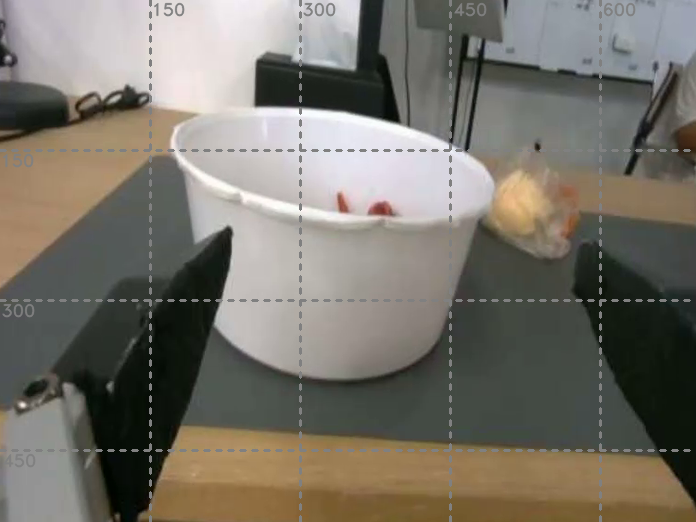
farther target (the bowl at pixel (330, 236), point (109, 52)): Point (109, 52).
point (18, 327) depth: 0.303 meters.
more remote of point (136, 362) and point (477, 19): Point (477, 19).
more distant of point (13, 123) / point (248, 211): Point (13, 123).
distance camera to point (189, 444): 0.249 meters.
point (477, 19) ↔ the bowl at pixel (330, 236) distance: 1.739 meters.
